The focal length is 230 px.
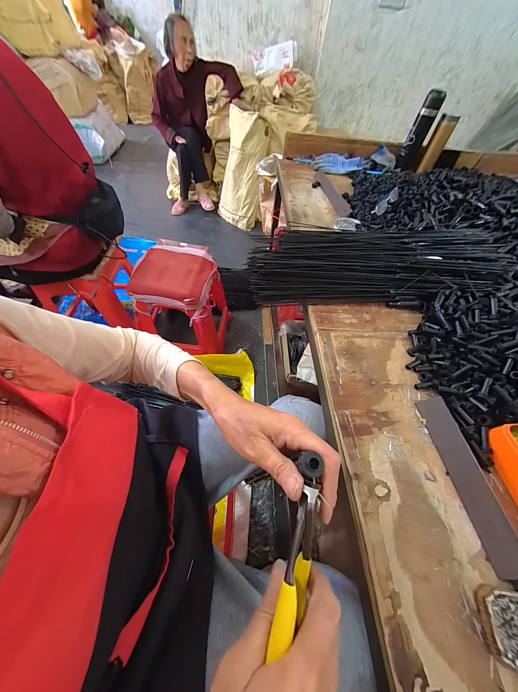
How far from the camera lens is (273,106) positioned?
4.969 feet

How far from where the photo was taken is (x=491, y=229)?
0.677m

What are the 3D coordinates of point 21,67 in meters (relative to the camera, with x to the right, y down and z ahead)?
(-0.612, -0.717, 0.602)

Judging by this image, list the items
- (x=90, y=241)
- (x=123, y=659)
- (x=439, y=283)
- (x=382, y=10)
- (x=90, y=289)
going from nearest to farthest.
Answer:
(x=123, y=659)
(x=439, y=283)
(x=90, y=241)
(x=90, y=289)
(x=382, y=10)

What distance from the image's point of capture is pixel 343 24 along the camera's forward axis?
1.506 m

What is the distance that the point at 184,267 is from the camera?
3.065 feet

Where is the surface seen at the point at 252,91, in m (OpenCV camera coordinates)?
(-0.040, -1.649, 1.514)

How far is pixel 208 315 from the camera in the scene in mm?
993

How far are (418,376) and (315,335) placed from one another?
20.0 cm

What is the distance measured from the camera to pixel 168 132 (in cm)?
168.2

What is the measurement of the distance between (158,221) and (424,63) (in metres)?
2.160

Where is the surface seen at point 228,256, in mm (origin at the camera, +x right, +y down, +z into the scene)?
(-223, -653, 1704)

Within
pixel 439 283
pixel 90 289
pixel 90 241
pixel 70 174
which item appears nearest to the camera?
pixel 439 283

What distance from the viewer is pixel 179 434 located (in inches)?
16.89

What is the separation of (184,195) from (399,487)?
7.850 feet

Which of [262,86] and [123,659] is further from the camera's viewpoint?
[262,86]

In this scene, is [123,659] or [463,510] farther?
[463,510]

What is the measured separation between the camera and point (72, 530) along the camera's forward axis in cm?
17.3

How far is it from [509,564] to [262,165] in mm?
1428

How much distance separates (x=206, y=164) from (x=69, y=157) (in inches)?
64.09

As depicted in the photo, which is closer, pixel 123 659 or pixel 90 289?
pixel 123 659

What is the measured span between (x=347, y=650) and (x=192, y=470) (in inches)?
11.80

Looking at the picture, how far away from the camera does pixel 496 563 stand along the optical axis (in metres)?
0.283
